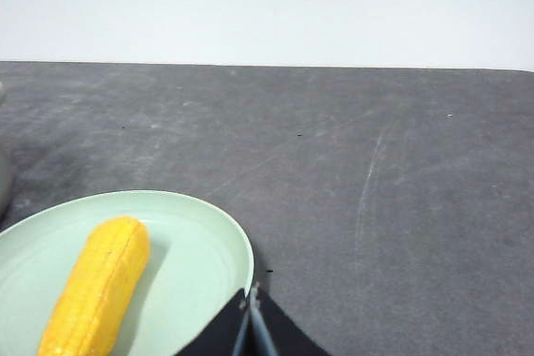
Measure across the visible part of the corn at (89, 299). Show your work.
Physical span ≈ 3.9 cm
Edge pixels: (63, 288), (124, 314)
Apparent span = sqrt((124 - 63)^2 + (314 - 288)^2) = 66 px
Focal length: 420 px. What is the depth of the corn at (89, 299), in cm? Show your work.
Distance = focal length * physical span / apparent span = 420 * 3.9 / 66 = 24.8 cm
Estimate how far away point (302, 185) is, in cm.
41.6
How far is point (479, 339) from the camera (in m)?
0.26
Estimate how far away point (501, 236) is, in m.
0.34
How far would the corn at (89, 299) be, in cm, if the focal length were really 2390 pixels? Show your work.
Distance = focal length * physical span / apparent span = 2390 * 3.9 / 66 = 141.2 cm
